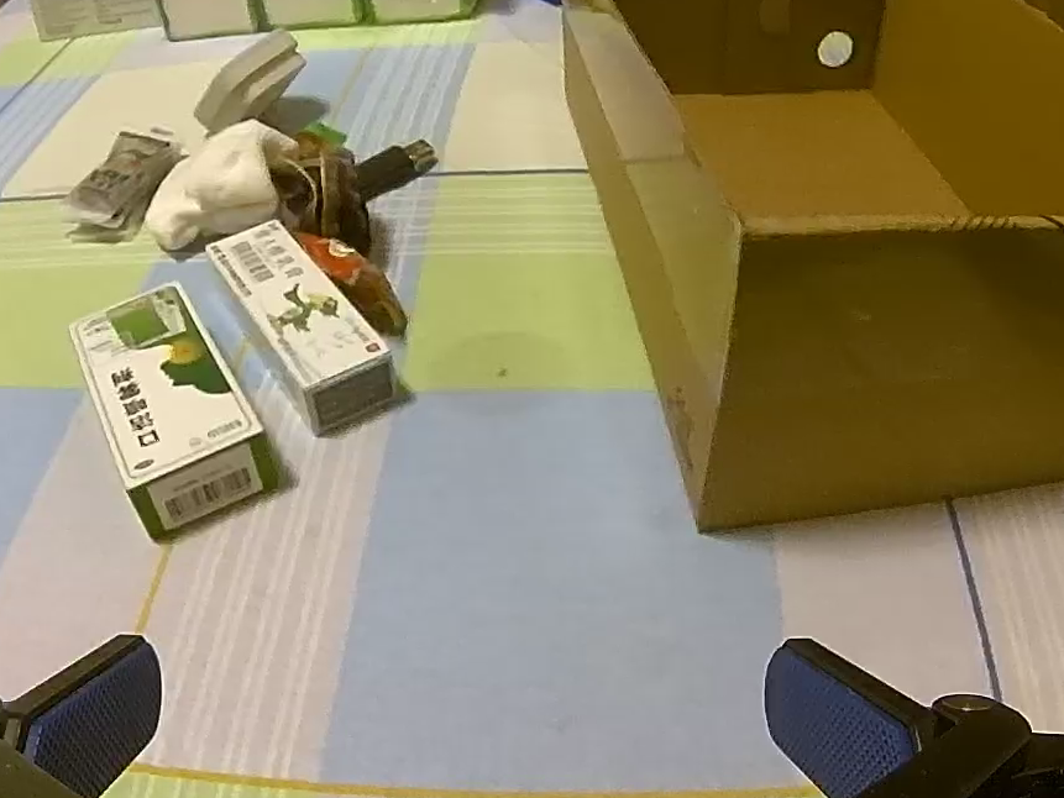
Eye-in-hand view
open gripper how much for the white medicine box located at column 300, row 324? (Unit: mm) Around 42mm.
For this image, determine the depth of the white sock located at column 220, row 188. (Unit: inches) Around 17.4in.
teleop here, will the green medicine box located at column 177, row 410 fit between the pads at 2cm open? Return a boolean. False
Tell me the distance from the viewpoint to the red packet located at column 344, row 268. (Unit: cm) Around 39.7cm.
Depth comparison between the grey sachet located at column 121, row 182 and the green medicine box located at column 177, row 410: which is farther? The grey sachet.
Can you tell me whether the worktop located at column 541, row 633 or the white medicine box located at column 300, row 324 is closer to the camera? The worktop.
